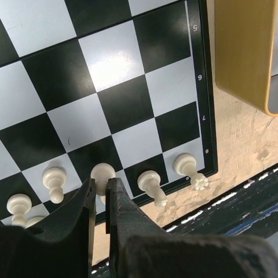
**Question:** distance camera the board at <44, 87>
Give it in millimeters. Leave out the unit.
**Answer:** 134

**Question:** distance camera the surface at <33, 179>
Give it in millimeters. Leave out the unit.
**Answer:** 160

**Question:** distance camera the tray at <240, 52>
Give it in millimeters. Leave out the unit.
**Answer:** 154

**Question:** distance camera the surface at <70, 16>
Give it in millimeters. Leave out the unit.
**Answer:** 122

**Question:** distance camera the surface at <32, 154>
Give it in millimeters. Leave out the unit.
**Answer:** 151

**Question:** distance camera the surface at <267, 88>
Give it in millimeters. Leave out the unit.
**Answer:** 146

